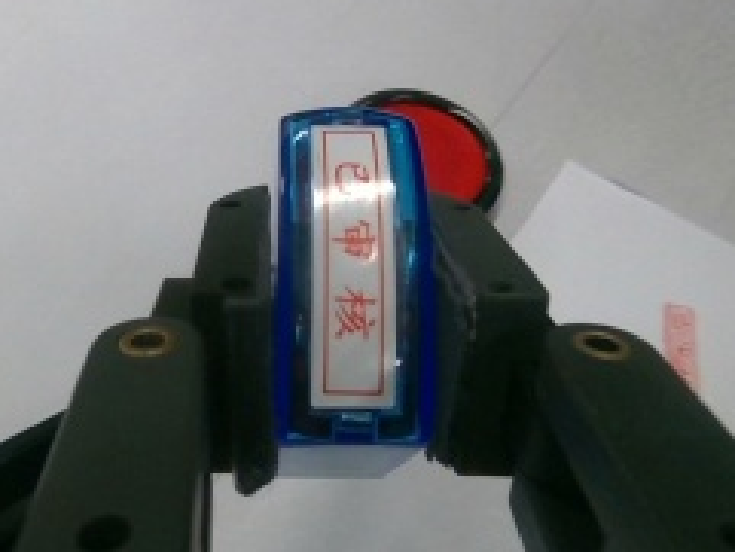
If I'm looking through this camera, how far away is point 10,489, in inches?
3 in

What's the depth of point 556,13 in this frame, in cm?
33 cm

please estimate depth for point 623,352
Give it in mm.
82 mm

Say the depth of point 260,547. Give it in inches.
7 in

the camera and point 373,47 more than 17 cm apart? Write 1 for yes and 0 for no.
1

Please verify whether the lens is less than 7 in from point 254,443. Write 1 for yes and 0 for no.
1

